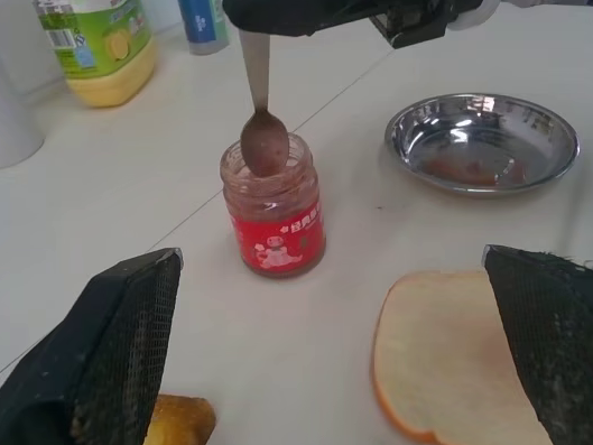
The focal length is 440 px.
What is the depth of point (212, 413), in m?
0.208
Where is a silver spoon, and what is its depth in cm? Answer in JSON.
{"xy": [260, 108], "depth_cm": 23.7}
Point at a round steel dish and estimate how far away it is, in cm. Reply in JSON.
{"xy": [409, 129], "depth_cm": 36.7}
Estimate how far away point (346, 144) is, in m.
0.392
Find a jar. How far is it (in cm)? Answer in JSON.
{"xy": [272, 211], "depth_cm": 24.5}
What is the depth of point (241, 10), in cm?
18.3
